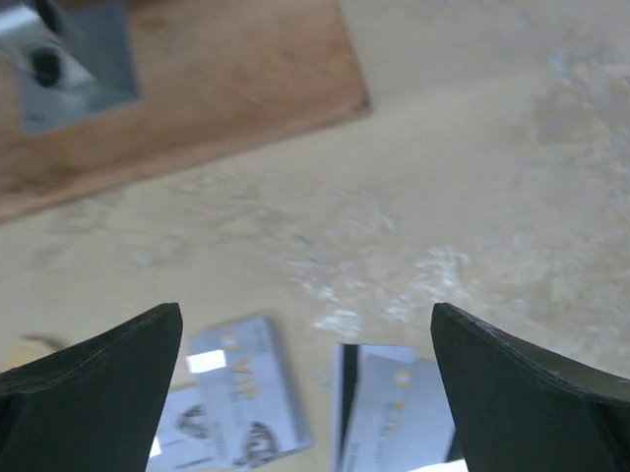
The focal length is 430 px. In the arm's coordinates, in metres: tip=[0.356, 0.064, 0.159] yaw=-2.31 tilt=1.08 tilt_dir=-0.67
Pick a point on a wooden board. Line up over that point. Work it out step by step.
Wooden board: at (248, 71)
Going straight down, the gripper lands at: (334, 336)
Gap right in the image ~ -0.062 m
Gap up in the image ~ 0.198 m
Image right, in the arm's axes = (cos(yaw), sin(yaw)) = (cos(-2.31), sin(-2.31)) = (-0.674, -0.739)
Image up, in the arm's axes = (-sin(yaw), cos(yaw)) = (0.739, -0.674)
Move = gap right * image right + gap up * image up = -0.062 * (-0.674, -0.739) + 0.198 * (0.739, -0.674) = (0.188, -0.088) m
New position = tip + move = (0.356, 0.064) + (0.188, -0.088) = (0.544, -0.024) m
Length of the move = sqrt(0.188**2 + (-0.088)**2) = 0.208 m
Lined up already (within 0.02 m)? 0.208 >= 0.02, so no
